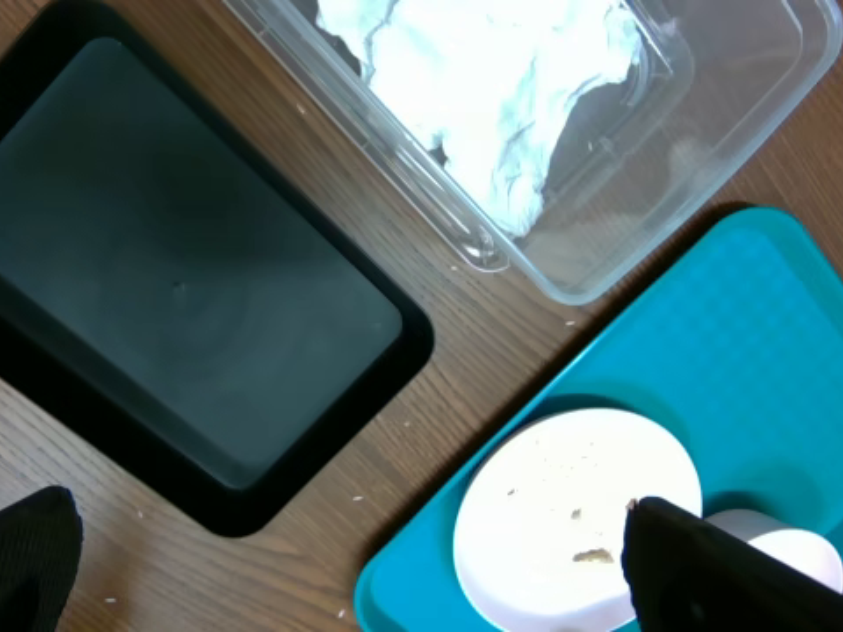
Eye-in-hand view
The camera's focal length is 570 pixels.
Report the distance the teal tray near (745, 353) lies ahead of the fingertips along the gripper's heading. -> 291 mm
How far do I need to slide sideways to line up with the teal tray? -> right: 285 mm
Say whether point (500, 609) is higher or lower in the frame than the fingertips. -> lower
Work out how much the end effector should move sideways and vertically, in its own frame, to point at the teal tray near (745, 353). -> right: 285 mm / down: 134 mm
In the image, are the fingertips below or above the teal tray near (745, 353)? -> below
